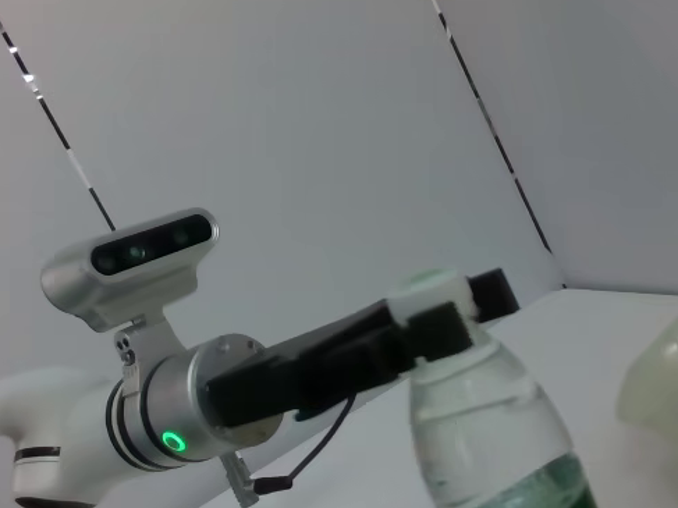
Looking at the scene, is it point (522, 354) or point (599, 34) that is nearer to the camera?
point (599, 34)

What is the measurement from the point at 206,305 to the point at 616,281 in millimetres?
406

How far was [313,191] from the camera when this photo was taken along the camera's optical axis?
2.813ft

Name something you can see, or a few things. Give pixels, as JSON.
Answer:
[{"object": "bottle", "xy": [519, 498]}]

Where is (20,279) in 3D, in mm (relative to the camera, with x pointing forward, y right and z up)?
(774, -292, -23)

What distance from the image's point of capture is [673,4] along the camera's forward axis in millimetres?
595

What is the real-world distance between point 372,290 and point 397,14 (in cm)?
28.5

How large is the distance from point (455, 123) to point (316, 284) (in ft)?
0.749

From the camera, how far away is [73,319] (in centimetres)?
79.0

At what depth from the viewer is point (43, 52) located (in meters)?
0.774

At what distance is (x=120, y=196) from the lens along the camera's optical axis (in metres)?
0.799

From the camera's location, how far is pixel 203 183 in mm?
823

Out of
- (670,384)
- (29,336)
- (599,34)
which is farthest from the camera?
(29,336)

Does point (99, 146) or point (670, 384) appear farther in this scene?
point (99, 146)

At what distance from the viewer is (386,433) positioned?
0.771m

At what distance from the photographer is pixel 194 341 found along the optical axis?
82.8cm

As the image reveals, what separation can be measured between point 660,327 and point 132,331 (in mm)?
460

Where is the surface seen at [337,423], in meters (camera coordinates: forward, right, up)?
(0.834, -0.001, -0.169)
